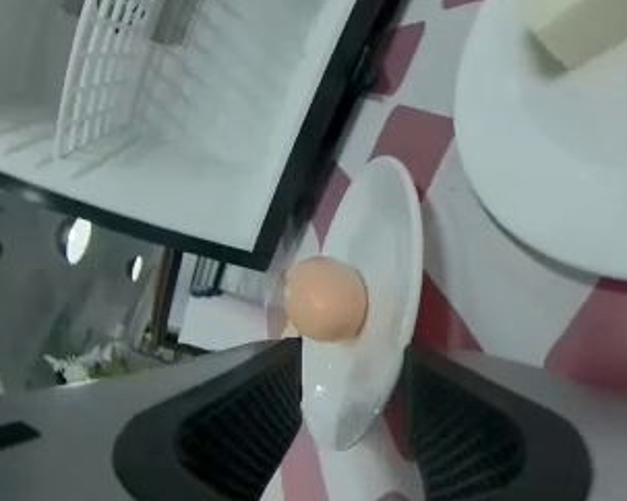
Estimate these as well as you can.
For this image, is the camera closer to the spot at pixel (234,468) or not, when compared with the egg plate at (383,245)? Yes.
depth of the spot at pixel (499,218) 96 mm.
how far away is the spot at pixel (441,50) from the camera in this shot 162 mm.
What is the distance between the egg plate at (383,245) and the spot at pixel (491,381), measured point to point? 85 mm.
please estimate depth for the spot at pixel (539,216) 82 mm.
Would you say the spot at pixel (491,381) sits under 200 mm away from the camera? Yes.
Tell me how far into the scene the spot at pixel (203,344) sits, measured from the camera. 377 mm.
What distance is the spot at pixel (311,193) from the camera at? 342 mm.
